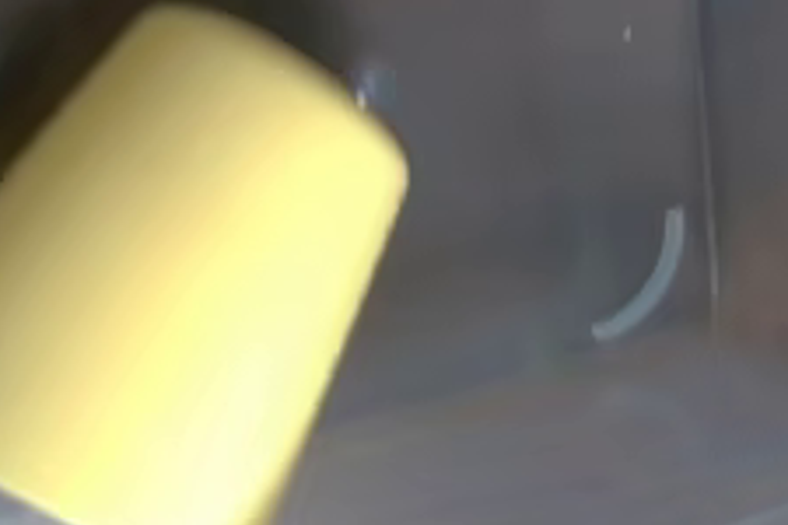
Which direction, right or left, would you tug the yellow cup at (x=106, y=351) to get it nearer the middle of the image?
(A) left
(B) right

(B)

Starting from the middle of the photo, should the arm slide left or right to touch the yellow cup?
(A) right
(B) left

(B)

